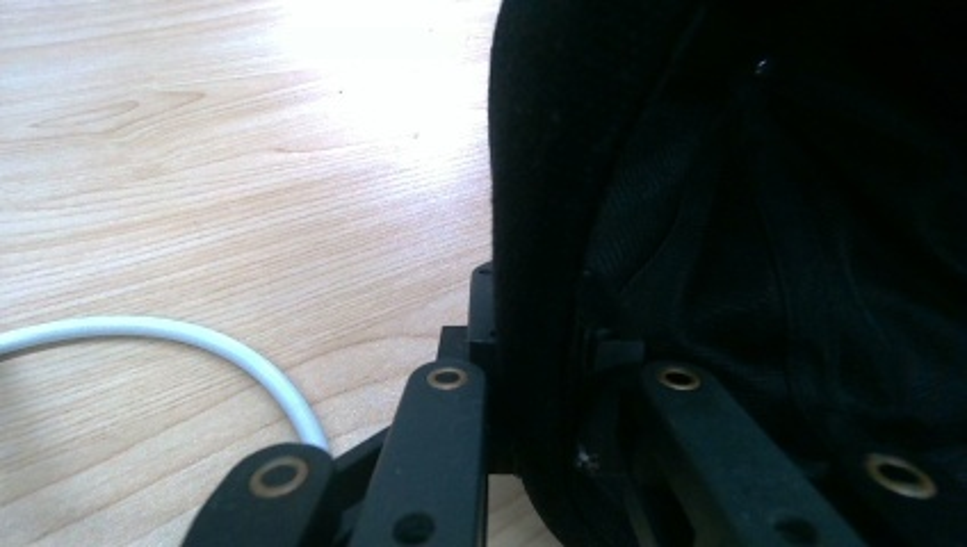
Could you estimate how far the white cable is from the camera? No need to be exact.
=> around 125mm
